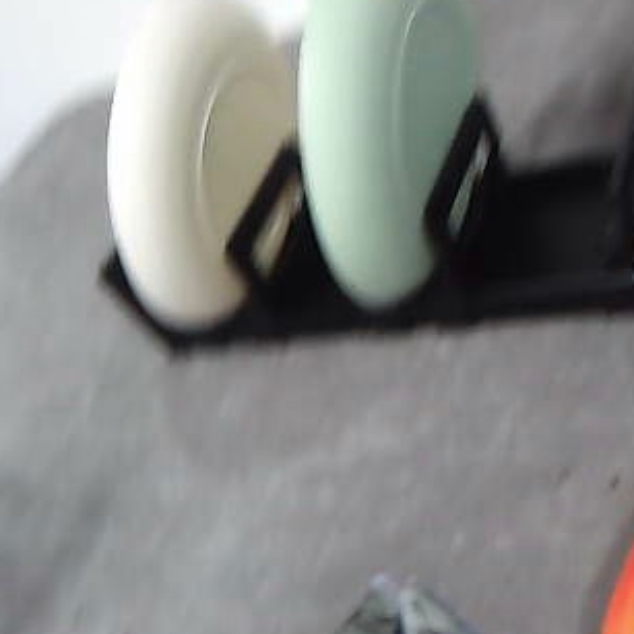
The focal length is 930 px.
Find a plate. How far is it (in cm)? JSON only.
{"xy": [203, 114], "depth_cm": 47.6}
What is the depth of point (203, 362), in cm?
61.2
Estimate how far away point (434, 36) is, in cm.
44.7
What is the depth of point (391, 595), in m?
0.129
